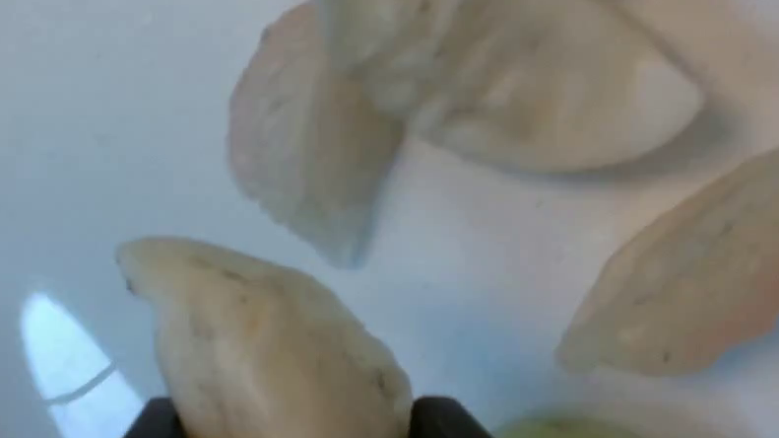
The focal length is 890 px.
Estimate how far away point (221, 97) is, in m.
0.172
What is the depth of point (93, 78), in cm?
17.7
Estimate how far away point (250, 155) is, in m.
0.162
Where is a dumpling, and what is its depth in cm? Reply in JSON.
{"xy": [289, 384], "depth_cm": 9.6}
